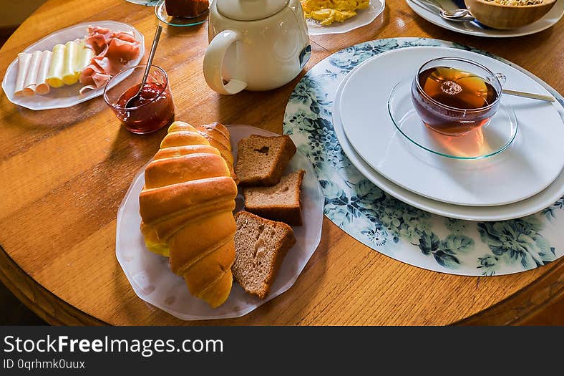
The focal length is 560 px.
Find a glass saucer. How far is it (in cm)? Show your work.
Pixel: (447, 143)
Endpoints: (390, 116), (510, 143)
Apparent span = √((510 − 390)² + (143 − 116)²) = 123 px
Real span ≈ 14.0 cm
Depth = focal length × real span ÷ apparent span = 560 × 14.0 ÷ 123 = 63.7 cm
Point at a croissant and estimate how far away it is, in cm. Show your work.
Pixel: (191, 212)
Endpoints: (175, 122), (212, 306)
Apparent span = √((212 − 175)² + (306 − 122)²) = 188 px
Real span ≈ 17.4 cm
Depth = focal length × real span ÷ apparent span = 560 × 17.4 ÷ 188 = 51.8 cm
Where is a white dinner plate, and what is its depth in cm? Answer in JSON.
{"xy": [469, 211], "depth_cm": 56.7}
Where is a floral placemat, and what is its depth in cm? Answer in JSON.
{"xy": [420, 224], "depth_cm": 57.6}
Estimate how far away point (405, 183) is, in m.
0.585
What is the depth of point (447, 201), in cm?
56.8
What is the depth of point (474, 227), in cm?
57.1
